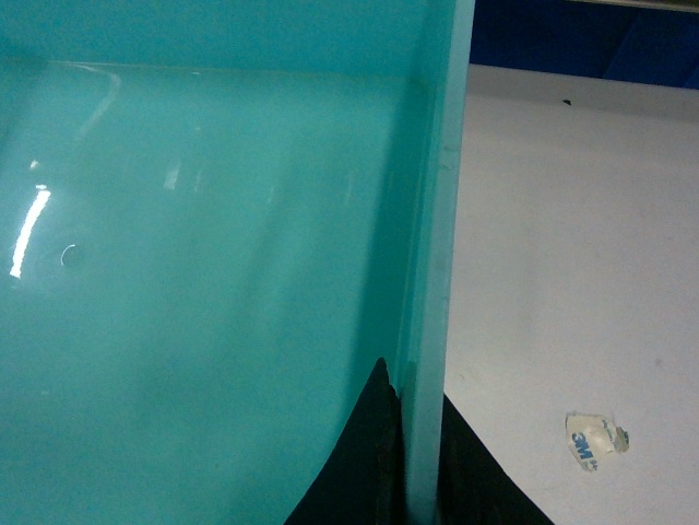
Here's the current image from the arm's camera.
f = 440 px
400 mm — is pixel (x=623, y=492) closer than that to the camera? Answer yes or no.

yes

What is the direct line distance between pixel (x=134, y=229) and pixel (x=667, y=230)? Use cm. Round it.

about 31 cm

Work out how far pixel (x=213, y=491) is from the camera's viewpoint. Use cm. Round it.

about 15 cm

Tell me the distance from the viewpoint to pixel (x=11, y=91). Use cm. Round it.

about 22 cm

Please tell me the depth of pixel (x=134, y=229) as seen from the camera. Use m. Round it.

about 0.19 m

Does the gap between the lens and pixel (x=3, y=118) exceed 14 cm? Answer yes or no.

yes

